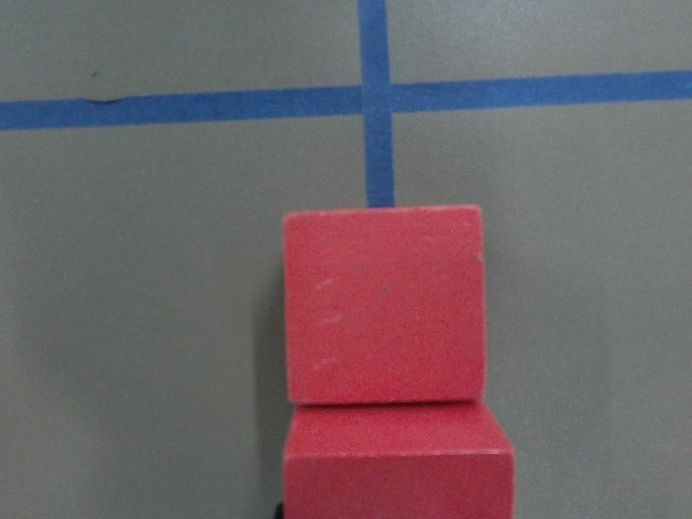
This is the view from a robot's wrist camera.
Is pixel 429,89 or is pixel 323,457 the farther one from the camera?
Pixel 429,89
Is pixel 443,285 or is pixel 134,446 the farther one from the camera?
Pixel 134,446
Is pixel 434,288 or is pixel 1,248 the farther one from the camera?
Pixel 1,248
distance camera pixel 360,437
11.9 centimetres
How far is pixel 434,288 located from pixel 134,446?
12.7 centimetres
How far does pixel 443,285 sit from pixel 323,457?
5.1 centimetres
